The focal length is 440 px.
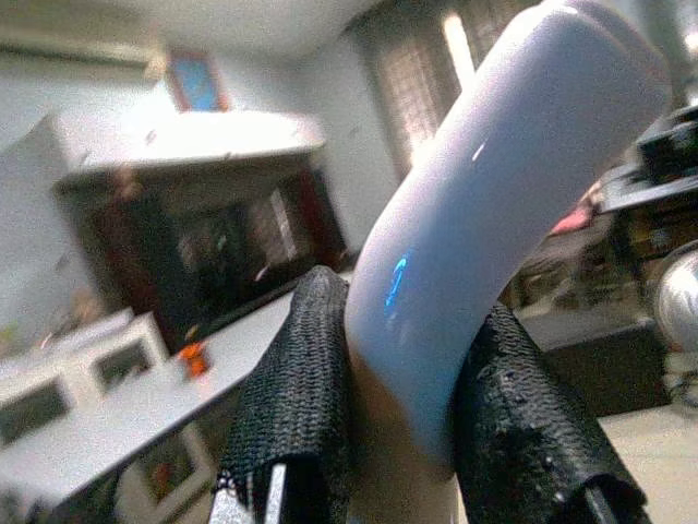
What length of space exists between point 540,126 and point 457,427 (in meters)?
0.045

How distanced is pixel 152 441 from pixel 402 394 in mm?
1003

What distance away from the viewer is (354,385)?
71 mm

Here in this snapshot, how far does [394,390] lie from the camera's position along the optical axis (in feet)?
0.224

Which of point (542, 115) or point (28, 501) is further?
point (28, 501)

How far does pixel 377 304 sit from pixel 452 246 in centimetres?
1.4

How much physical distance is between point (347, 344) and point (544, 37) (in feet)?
0.180

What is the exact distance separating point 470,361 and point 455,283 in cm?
1.2

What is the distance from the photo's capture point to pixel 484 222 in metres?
0.065

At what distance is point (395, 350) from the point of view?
6.7 cm

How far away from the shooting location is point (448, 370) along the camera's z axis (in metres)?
0.066

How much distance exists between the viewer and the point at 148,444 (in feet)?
2.957

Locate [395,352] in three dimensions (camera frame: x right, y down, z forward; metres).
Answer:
(0.007, 0.014, 0.067)

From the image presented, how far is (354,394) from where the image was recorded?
0.072 meters

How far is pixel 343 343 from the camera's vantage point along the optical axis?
0.242 ft

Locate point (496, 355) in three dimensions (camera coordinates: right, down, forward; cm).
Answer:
(2.1, 1.4, 6.3)

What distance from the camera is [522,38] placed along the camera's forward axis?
0.065 m

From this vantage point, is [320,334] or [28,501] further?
[28,501]

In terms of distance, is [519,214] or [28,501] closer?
[519,214]

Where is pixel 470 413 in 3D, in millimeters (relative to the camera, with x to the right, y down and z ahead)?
(17, 22, 61)
